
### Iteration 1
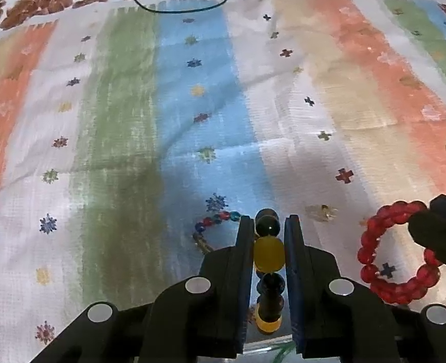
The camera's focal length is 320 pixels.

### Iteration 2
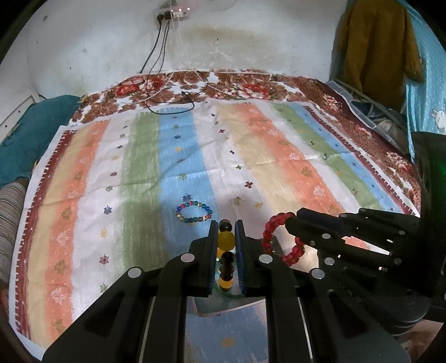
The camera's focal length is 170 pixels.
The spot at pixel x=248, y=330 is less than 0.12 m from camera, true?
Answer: Nope
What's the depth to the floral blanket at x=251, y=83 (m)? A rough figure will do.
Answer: It's 0.81 m away.
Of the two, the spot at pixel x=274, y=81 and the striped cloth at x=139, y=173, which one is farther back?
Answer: The spot at pixel x=274, y=81 is farther.
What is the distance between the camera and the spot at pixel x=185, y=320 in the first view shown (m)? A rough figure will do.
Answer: It's 0.07 m away.
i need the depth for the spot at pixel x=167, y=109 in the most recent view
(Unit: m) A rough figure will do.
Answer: Somewhere near 0.61 m.
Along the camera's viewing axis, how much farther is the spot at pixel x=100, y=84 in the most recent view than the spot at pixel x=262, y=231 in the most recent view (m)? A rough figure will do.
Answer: Around 0.33 m, I think.
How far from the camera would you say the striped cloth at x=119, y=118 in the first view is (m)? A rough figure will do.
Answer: 0.38 m or so.
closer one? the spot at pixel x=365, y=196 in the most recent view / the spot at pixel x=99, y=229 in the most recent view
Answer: the spot at pixel x=99, y=229 in the most recent view
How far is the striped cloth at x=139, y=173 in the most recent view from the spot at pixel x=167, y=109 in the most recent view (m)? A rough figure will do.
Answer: The distance is about 0.35 m.
